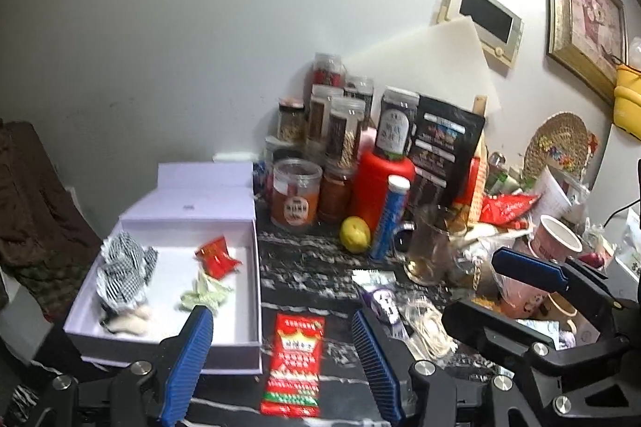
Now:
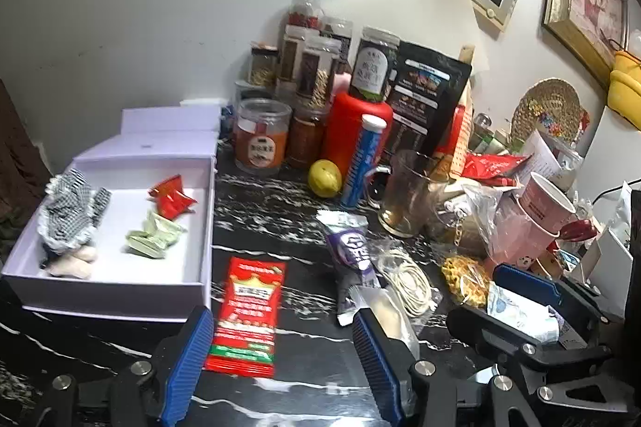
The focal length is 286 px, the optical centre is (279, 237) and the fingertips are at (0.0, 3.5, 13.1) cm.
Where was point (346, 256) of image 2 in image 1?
[378, 311]
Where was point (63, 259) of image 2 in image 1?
[122, 317]
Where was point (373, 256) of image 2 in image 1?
[401, 307]
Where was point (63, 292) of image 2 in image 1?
[125, 349]
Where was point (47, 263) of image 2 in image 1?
[106, 321]
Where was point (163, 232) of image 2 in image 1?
[214, 293]
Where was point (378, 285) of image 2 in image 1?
[406, 335]
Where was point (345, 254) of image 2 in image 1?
[377, 309]
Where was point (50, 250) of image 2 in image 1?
[109, 310]
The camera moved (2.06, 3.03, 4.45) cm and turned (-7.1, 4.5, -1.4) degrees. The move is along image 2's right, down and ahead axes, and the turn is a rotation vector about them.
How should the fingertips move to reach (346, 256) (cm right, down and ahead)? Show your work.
In image 1: (378, 311)
Lens distortion: too large to triangulate
Depth ~ 29.0 cm
Right of the camera = (x - centre x) * depth / focal length = (346 - 279) * 29.0 / 286 = 6.8 cm
Down from the camera = (y - centre y) * depth / focal length = (256 - 237) * 29.0 / 286 = 1.9 cm
From the fingertips = (right, down, depth) - fingertips = (6.8, 1.9, 29.0) - (0.0, 3.5, 13.1) = (6.8, -1.6, 15.9) cm
Would closing now pinch that exact spot? no
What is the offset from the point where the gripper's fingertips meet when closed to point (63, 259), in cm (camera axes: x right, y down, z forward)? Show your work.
In image 1: (122, 317)
Lens distortion: too large to triangulate
Depth ~ 24.6 cm
Right of the camera ~ -23.6 cm
Down from the camera ~ 2.4 cm
From the fingertips = (right, down, depth) - fingertips = (-23.6, 2.4, 24.6) - (0.0, 3.5, 13.1) = (-23.6, -1.1, 11.5) cm
Would closing now pinch that exact spot? no
